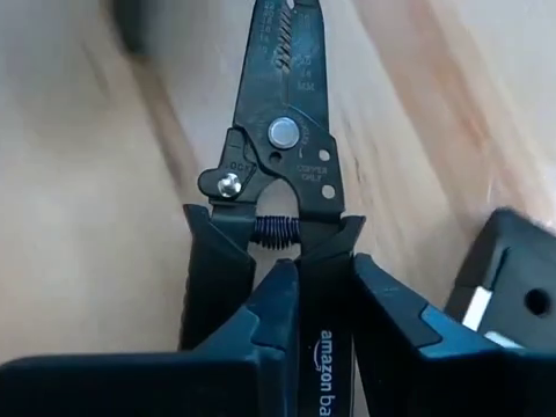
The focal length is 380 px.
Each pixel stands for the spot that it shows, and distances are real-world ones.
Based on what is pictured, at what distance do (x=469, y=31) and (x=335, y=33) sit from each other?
0.181ft

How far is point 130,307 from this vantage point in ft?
0.38

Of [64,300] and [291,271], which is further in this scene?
[64,300]

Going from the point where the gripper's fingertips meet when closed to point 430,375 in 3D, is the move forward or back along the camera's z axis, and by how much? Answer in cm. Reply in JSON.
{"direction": "back", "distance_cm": 5.6}

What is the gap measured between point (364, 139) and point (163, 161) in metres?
0.07

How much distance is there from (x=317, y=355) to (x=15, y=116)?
121 millimetres

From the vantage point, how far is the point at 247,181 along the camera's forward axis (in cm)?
10.4

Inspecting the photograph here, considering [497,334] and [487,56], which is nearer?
[497,334]

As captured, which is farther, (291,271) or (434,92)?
(434,92)

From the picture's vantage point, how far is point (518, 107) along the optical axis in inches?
5.60

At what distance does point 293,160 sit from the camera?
104mm

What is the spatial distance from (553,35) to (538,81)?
2.3cm

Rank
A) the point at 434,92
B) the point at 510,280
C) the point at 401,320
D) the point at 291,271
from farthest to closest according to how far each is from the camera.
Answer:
the point at 434,92
the point at 510,280
the point at 291,271
the point at 401,320

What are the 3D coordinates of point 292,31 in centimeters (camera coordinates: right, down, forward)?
(0.4, -5.2, 11.0)

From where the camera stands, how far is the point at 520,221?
12.2 centimetres

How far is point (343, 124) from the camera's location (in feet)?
0.44

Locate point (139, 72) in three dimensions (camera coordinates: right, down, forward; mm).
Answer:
(-48, -47, 130)

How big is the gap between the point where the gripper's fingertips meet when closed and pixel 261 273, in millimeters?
23

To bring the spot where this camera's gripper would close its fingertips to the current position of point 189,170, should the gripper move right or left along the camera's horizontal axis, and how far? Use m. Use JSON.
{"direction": "left", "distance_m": 0.043}

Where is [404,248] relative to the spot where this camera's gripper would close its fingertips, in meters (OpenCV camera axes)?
(0.030, -0.005, 0.019)

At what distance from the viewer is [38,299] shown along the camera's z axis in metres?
0.12

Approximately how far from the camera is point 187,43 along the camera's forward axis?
0.13 m

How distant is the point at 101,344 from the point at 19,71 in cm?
9.4

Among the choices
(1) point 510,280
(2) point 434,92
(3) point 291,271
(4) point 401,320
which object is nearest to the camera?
(4) point 401,320

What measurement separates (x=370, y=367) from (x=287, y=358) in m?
0.03

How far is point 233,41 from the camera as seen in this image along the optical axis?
0.14 m

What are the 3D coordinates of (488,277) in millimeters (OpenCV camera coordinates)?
(65, 21, 113)
